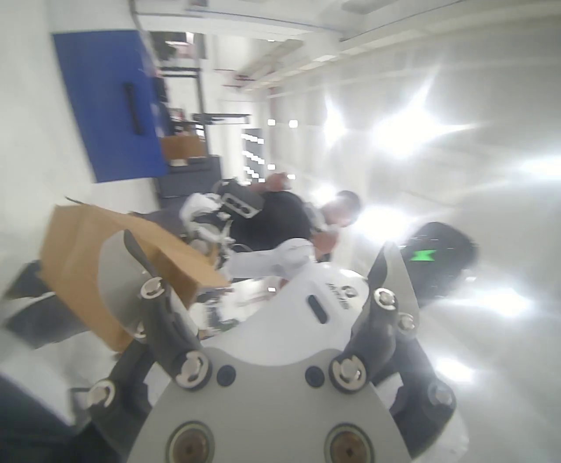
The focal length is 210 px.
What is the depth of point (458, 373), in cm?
359.5
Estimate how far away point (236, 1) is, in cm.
421.4
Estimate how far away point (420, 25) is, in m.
3.441
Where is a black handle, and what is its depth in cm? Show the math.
Position in the image: (129, 87)
Opposite edges: (127, 82), (139, 135)
Size in the image = √((139 - 127)² + (135 - 82)²) = 54 px
Physical size ≈ 14.1 cm
Distance = focal length × physical size / size in the image = 210 × 14.1 / 54 = 54.8 cm
